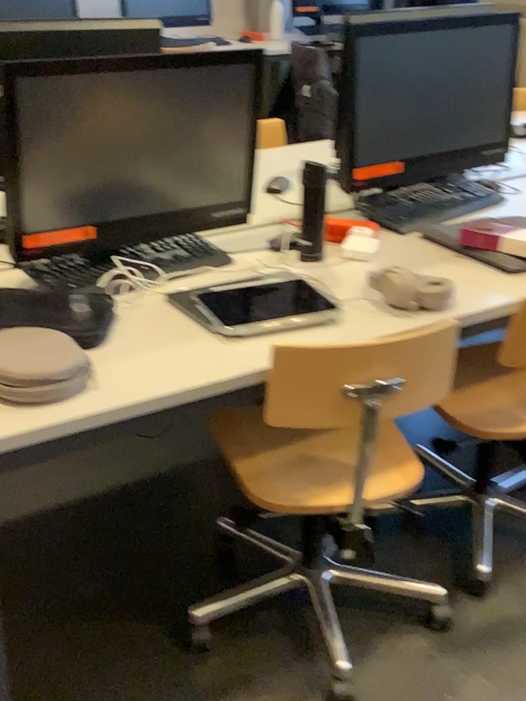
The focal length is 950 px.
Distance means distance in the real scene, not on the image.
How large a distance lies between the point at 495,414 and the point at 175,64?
1055mm

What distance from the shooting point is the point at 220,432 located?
6.80 ft

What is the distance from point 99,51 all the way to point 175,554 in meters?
1.19

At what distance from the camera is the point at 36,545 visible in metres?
2.36

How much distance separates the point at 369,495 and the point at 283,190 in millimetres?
894

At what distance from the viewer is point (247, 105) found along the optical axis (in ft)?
7.04

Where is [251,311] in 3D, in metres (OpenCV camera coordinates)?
(-0.02, -0.08, 1.86)

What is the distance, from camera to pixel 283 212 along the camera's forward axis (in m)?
2.45

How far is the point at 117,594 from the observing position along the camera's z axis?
2202 mm

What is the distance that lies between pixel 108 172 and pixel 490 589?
130 cm

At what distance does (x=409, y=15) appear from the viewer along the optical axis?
2409mm

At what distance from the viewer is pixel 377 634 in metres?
2.12

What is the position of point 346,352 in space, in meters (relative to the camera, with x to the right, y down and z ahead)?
(0.15, 0.00, 1.67)

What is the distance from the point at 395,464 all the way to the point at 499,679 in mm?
497

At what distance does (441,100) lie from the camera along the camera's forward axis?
8.28 feet

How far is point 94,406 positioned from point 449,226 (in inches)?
50.4

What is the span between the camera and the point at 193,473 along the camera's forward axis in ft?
8.67

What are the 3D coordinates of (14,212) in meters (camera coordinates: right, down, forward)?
(-0.50, -0.28, 1.91)
